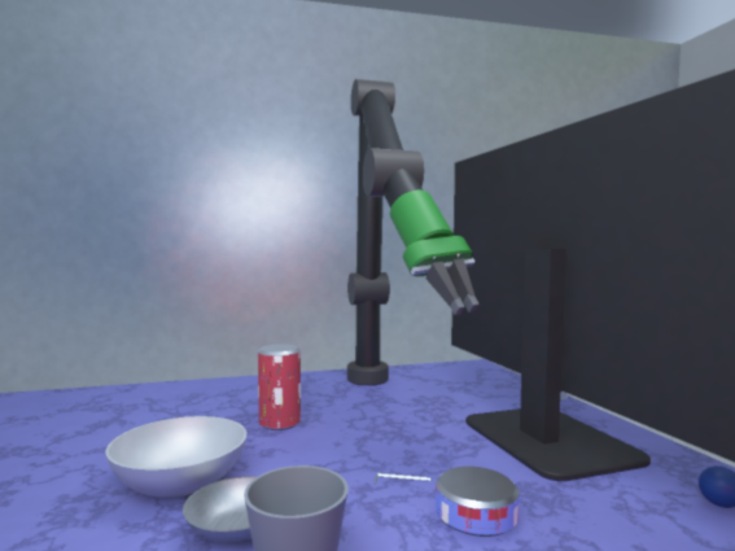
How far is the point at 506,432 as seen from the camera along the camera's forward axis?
0.707 m

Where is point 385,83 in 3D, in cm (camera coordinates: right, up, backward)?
(3.5, 37.0, -93.5)

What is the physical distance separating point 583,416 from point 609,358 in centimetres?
26.2

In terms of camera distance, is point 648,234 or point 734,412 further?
point 648,234

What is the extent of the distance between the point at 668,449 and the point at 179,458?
2.190ft

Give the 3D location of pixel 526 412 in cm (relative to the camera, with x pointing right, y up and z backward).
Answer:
(23.2, -20.1, -70.0)

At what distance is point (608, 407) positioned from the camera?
591 mm

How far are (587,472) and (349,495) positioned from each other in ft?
0.964

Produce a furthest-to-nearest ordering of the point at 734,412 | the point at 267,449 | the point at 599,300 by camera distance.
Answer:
1. the point at 267,449
2. the point at 599,300
3. the point at 734,412

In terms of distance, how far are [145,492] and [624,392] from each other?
55.1 centimetres

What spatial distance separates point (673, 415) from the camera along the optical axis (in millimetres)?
508

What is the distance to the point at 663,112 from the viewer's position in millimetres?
518

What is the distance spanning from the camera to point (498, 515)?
46.4 cm

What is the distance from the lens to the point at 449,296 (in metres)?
0.577

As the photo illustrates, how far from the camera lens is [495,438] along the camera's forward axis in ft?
2.242

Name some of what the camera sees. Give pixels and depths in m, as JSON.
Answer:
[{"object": "ball", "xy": [722, 486], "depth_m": 0.511}, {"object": "bowl", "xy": [176, 451], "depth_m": 0.616}, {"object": "can", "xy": [477, 501], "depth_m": 0.467}]

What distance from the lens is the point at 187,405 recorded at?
0.844 m

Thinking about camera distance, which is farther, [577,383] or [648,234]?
[577,383]
